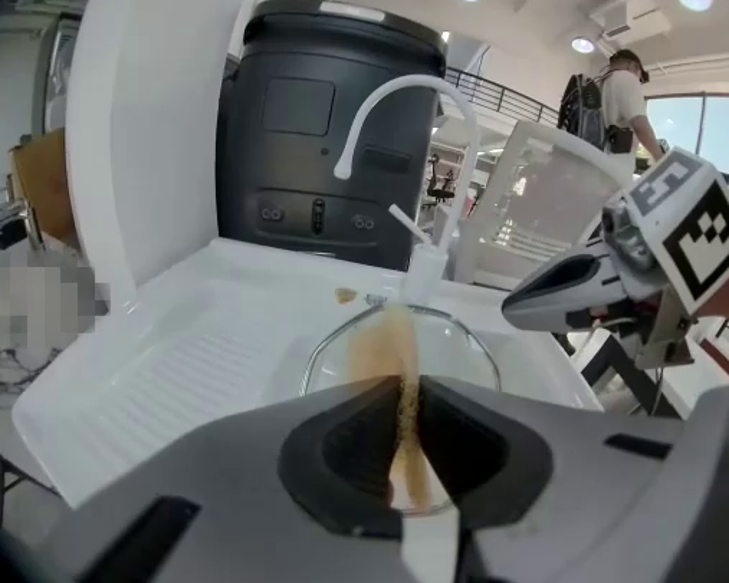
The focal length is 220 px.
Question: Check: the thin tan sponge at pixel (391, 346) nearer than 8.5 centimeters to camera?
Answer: No

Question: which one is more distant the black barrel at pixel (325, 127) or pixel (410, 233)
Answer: It would be pixel (410, 233).

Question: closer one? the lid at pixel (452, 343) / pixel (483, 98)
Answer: The nearer one is the lid at pixel (452, 343).

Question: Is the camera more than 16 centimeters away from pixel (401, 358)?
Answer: No

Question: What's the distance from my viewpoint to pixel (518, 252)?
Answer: The depth is 60.0 centimeters.

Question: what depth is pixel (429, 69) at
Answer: Roughly 34.6 centimeters from the viewpoint.

